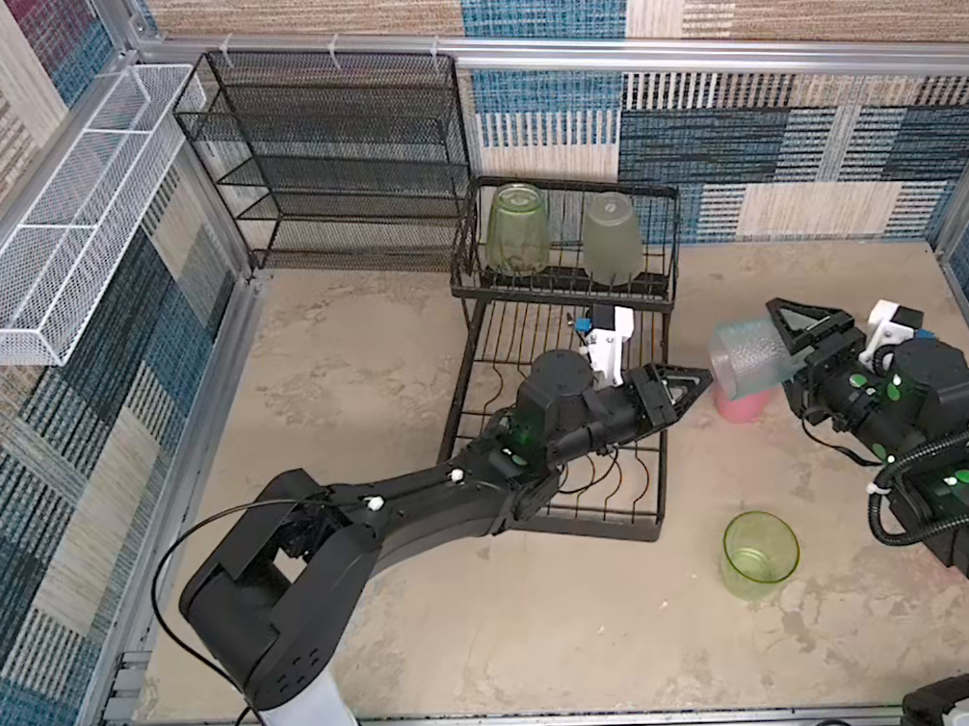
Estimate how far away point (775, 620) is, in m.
0.85
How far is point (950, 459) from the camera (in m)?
0.63
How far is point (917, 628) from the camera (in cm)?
84.9
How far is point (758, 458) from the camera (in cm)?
98.8
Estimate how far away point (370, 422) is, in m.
1.02
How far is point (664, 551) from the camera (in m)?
0.91
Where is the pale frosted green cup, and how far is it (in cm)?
(613, 219), 85.6 cm
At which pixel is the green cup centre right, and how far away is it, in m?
(761, 551), 0.895 m
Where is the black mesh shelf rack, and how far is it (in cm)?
(327, 159), 112.8 cm
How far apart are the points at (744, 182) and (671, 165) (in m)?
0.12
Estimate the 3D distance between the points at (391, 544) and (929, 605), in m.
0.68
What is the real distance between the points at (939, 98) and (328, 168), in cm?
92.4
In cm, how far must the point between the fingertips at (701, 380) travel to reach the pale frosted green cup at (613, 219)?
21.4
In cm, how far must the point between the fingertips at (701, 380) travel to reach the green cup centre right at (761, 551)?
25.1
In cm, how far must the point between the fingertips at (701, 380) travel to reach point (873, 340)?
18.1
